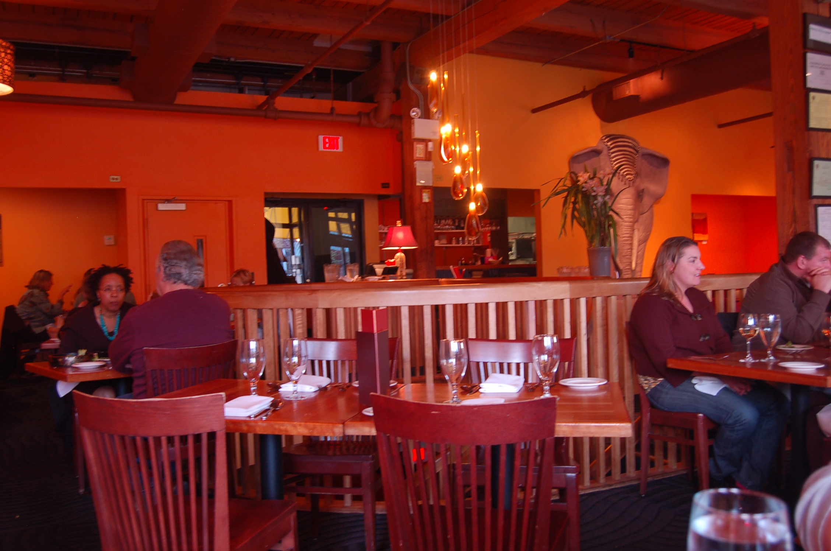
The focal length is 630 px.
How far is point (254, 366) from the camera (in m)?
2.412
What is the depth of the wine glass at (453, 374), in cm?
213.5
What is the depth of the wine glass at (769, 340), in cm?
291.6
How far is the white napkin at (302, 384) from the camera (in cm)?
263.5
